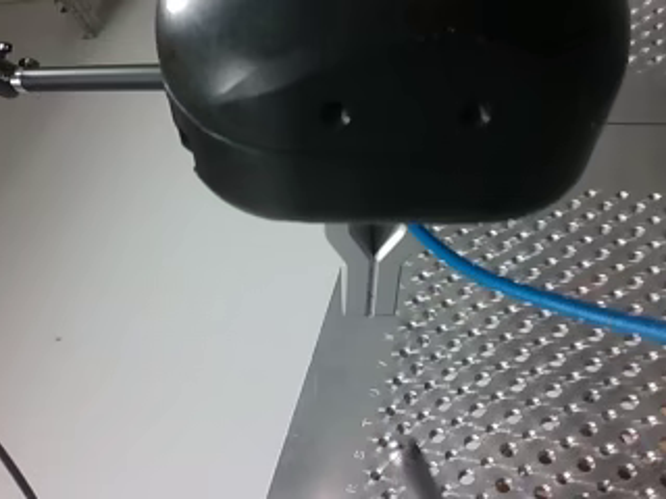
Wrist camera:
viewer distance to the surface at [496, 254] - 434 millimeters.
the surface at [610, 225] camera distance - 425 millimeters.
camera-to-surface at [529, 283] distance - 413 millimeters.
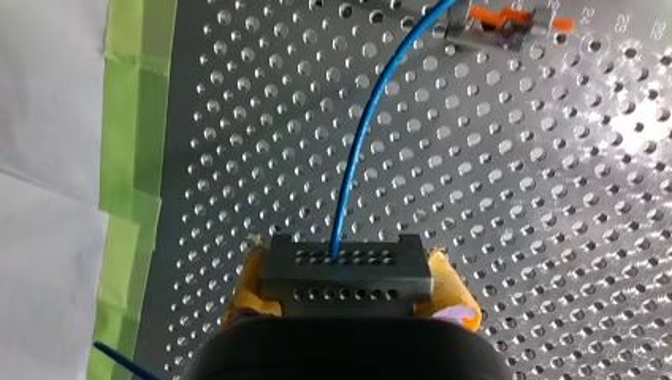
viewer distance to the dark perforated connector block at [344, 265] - 121 millimeters.
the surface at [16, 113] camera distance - 371 millimeters.
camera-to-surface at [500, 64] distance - 294 millimeters.
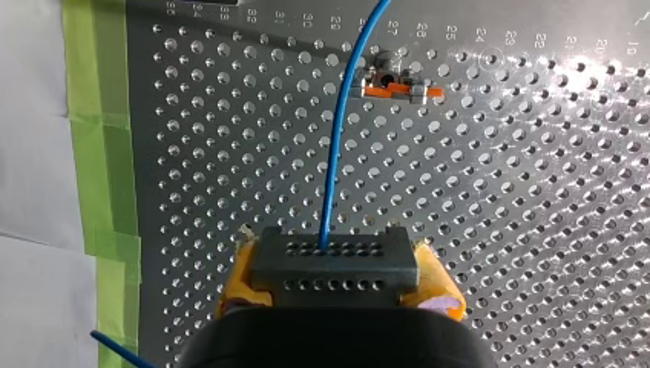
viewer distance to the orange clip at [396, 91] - 181 millimeters.
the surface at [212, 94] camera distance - 351 millimeters.
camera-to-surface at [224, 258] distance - 395 millimeters.
